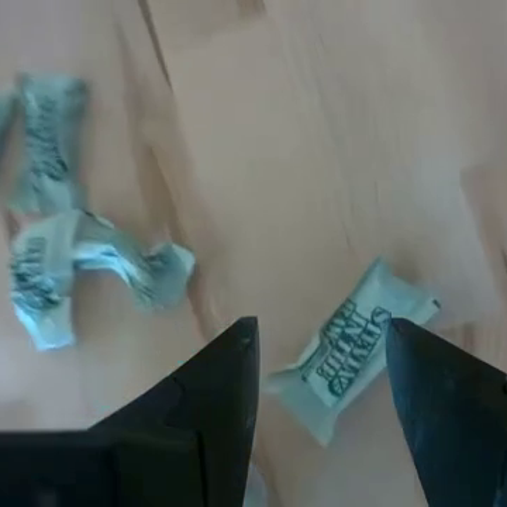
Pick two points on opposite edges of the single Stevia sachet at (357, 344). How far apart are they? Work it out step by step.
Actual span ≈ 6.2 cm
Edges: (294, 414), (413, 283)
Span in the image = √((413 - 294)² + (414 - 283)²) = 177 px
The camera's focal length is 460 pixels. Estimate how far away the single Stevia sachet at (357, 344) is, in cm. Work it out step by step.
Depth = focal length · actual span / span in the image = 460 · 6.2 / 177 = 16.1 cm
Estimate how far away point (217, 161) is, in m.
0.170
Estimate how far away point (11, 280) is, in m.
0.168
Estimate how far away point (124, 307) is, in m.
0.176
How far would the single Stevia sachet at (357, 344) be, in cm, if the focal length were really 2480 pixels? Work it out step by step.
Depth = focal length · actual span / span in the image = 2480 · 6.2 / 177 = 86.9 cm
